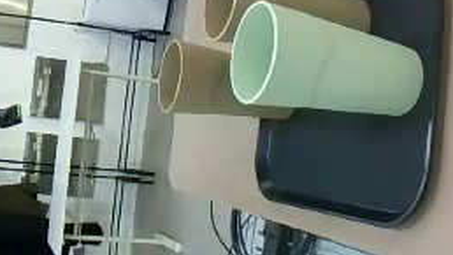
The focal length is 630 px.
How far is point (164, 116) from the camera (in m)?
4.26
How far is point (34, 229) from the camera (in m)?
4.07
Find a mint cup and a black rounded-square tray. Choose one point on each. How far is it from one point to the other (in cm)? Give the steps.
Mint cup: pixel (294, 58), depth ≈ 47.9 cm
Black rounded-square tray: pixel (329, 162), depth ≈ 68.4 cm
Offset in the image plane ≈ 10.1 cm
Depth offset = 68.4 − 47.9 = 20.5 cm
Total distance = √(offset in the image plane² + depth offset²) = √(10.1² + 20.5²) = 22.9 cm
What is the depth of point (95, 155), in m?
4.51
